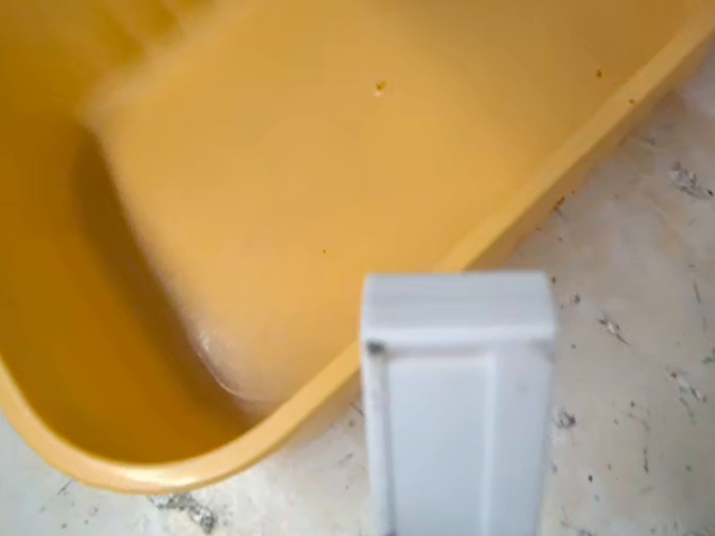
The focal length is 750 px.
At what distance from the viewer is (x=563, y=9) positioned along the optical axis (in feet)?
0.801

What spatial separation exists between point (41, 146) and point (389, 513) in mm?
213

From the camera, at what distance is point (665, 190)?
0.735 ft

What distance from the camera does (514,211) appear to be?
0.545 feet

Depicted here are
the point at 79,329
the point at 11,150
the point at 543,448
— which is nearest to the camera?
the point at 543,448

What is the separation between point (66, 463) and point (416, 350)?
0.429 ft

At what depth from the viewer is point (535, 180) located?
0.543 ft

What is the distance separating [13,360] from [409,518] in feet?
0.448

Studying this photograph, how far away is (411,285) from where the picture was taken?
7.3cm

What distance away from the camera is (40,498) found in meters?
0.245

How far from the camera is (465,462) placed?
76 millimetres

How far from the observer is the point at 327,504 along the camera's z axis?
0.225 meters

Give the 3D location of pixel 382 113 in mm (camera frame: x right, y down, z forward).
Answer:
(10, -50, 250)

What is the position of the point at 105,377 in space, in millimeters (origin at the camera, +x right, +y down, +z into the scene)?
(-68, 26, 218)

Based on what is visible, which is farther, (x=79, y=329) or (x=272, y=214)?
(x=272, y=214)

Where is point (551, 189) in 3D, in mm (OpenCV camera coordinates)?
(46, -18, 170)

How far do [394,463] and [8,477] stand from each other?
208mm

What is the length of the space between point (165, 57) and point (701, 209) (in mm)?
187

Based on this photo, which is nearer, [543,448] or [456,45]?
[543,448]

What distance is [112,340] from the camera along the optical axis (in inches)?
9.17

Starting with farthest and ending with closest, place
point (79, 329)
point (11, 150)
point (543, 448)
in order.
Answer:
1. point (11, 150)
2. point (79, 329)
3. point (543, 448)

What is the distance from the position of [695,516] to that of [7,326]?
183 mm
